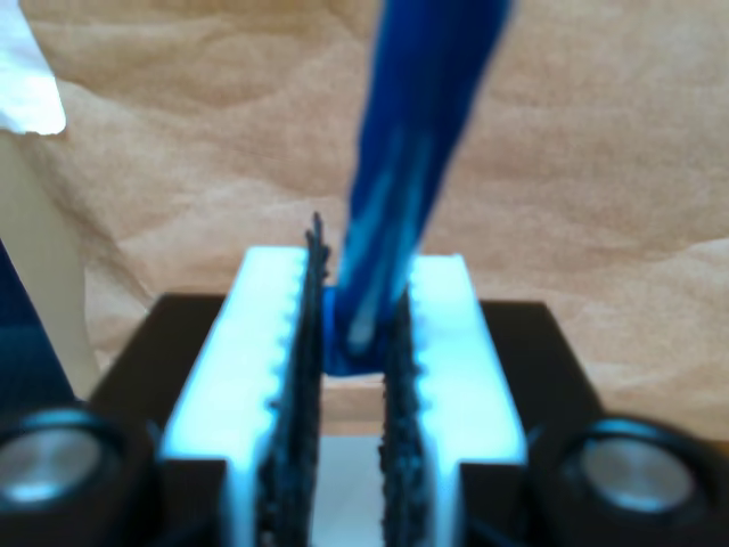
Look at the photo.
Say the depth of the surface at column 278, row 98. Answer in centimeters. about 28.8 cm
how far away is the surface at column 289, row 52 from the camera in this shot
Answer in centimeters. about 27.3 cm
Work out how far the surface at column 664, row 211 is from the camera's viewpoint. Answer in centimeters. about 31.5 cm
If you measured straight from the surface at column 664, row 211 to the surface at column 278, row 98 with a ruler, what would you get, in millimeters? about 178 mm
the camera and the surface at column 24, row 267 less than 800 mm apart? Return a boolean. true
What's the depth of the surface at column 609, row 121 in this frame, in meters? about 0.285 m
